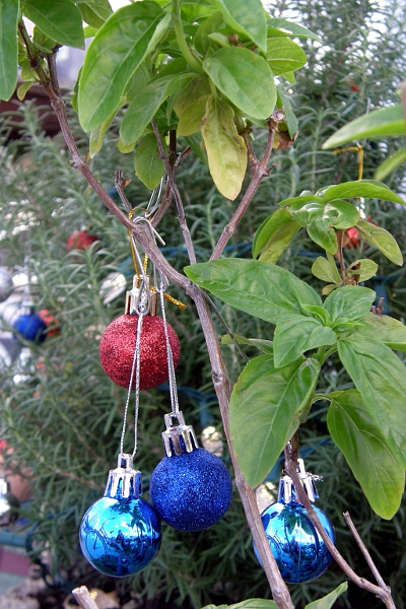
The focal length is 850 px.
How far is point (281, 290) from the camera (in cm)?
27.4
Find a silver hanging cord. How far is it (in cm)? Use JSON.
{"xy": [168, 348], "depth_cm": 32.1}
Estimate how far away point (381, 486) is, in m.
0.272
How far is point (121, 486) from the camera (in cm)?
31.2
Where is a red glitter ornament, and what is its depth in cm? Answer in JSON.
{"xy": [148, 350], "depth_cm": 32.5}
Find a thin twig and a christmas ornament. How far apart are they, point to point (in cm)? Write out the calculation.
Thin twig: pixel (330, 544), depth ~ 28.7 cm
Christmas ornament: pixel (122, 502), depth ~ 30.8 cm
Difference across the image ~ 7.3 cm
Depth difference = 30.8 - 28.7 = 2.1 cm
Straight-line distance = sqrt(difference across the image**2 + depth difference**2) = sqrt(7.3**2 + 2.1**2) = 7.6 cm
